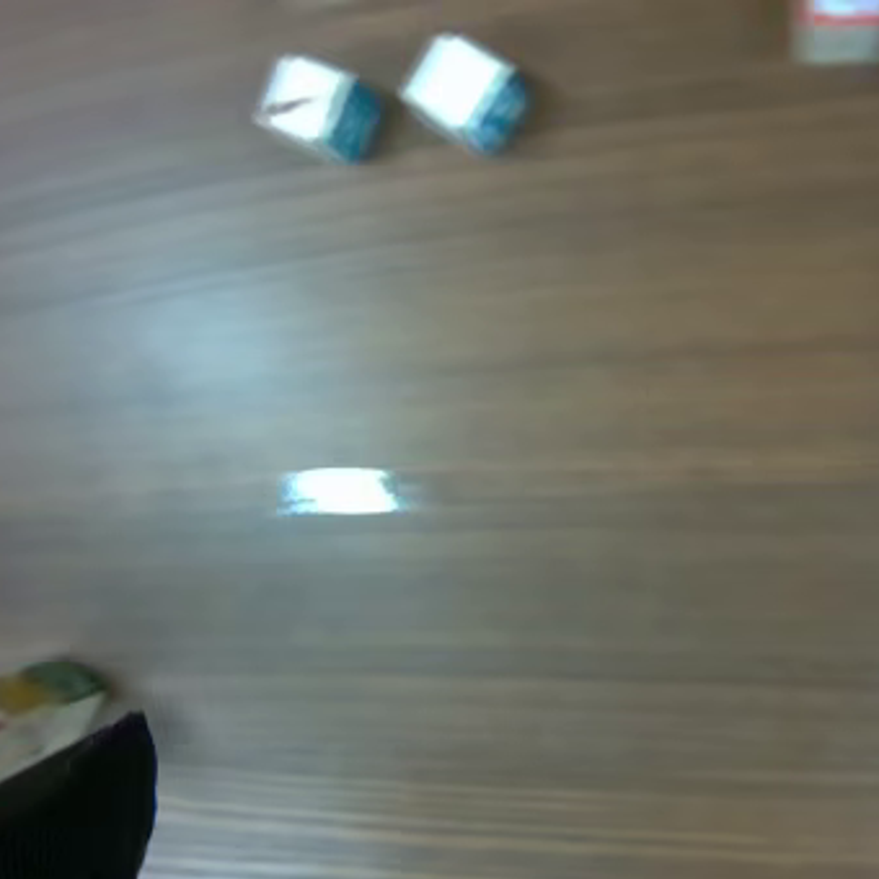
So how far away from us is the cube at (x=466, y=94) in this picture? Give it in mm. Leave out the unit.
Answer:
336
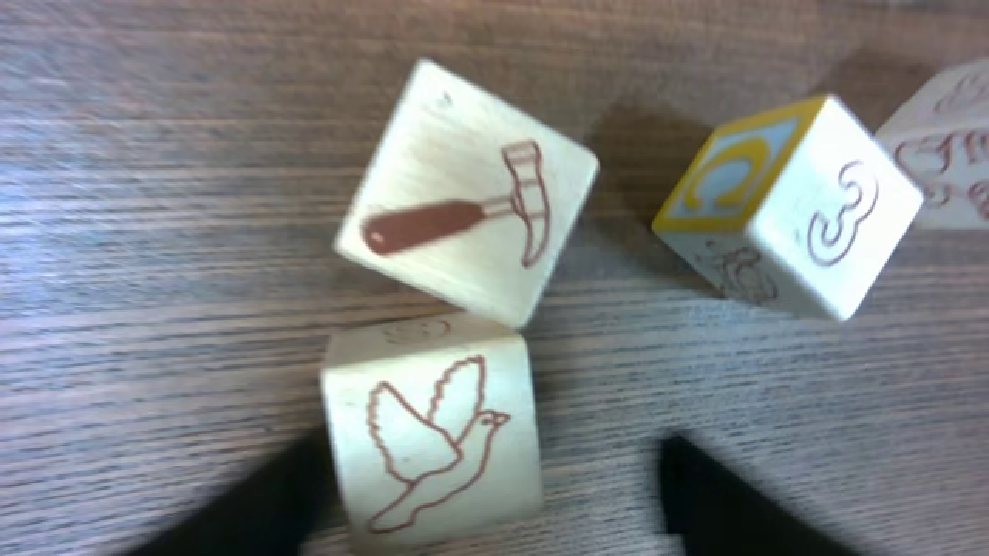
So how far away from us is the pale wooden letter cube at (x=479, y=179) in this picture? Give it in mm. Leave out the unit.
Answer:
74
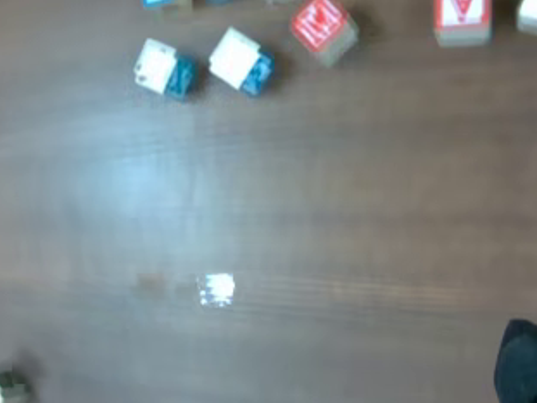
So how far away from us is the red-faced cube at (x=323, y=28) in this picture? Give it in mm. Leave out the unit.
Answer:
370
